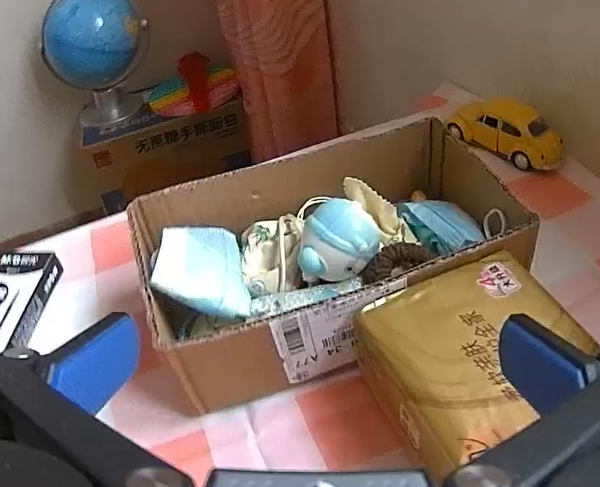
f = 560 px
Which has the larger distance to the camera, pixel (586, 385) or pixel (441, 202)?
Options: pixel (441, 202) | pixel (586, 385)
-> pixel (441, 202)
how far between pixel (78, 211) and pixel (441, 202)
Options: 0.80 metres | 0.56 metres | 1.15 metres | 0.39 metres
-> 1.15 metres
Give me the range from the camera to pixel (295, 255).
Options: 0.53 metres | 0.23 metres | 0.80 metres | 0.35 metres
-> 0.35 metres
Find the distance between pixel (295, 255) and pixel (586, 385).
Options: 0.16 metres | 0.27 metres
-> 0.27 metres
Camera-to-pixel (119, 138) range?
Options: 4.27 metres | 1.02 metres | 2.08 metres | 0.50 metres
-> 1.02 metres
